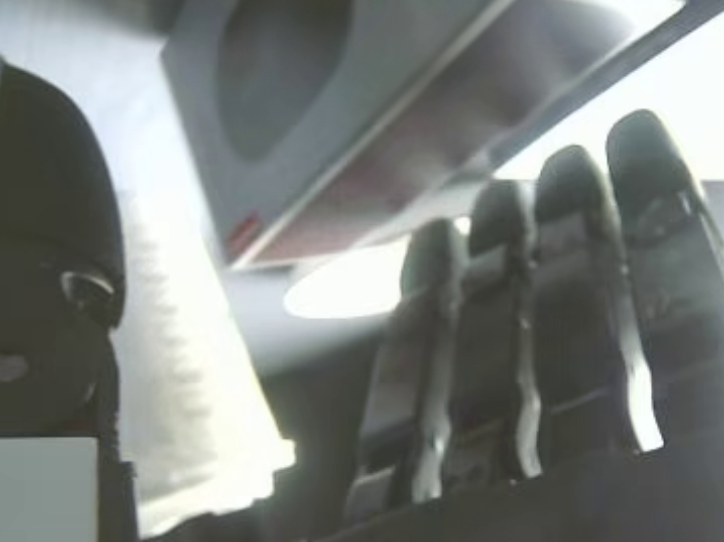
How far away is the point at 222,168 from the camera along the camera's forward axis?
0.176m

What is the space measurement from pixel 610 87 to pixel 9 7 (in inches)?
6.13

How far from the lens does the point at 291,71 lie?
5.69 inches

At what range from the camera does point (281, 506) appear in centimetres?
92.5

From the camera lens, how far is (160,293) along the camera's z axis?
0.276m

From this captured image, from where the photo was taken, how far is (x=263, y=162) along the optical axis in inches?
6.25

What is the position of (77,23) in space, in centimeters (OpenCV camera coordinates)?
(-6.9, -6.0, 18.7)

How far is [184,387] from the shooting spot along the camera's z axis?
0.260 meters

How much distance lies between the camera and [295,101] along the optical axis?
0.473 ft

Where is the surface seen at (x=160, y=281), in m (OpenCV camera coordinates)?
(-0.078, 0.005, 0.279)

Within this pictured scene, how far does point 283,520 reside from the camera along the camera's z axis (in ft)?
3.017

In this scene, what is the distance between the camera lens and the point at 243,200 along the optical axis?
0.555ft

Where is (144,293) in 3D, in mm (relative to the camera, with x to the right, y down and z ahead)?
(-83, 10, 274)
